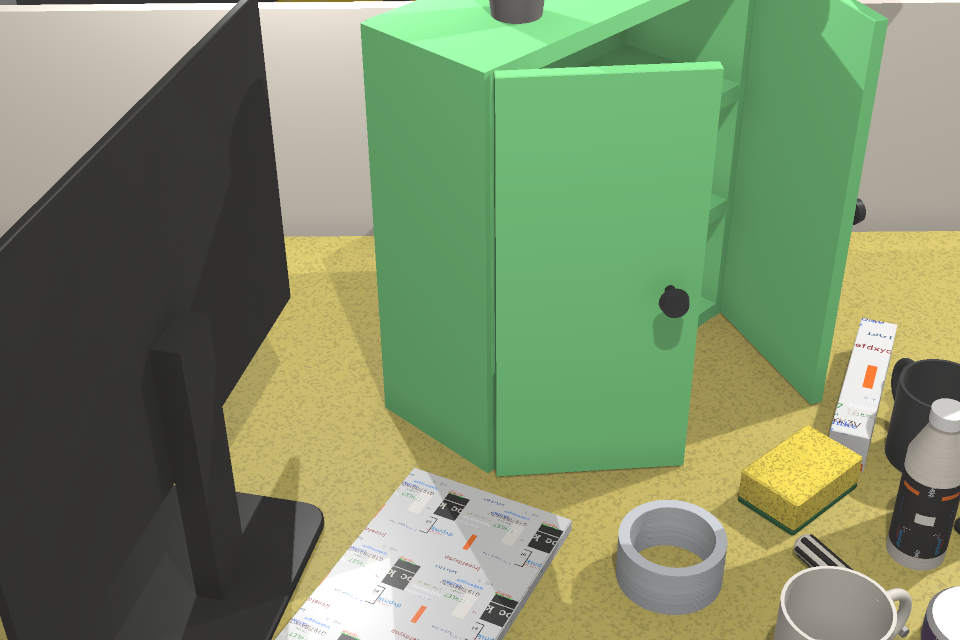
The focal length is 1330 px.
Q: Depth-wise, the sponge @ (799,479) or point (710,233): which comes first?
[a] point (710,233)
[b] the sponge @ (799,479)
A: [b] the sponge @ (799,479)
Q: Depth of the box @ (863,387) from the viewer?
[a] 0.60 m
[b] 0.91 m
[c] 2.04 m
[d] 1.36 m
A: [d] 1.36 m
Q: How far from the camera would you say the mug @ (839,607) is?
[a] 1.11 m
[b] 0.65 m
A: [a] 1.11 m
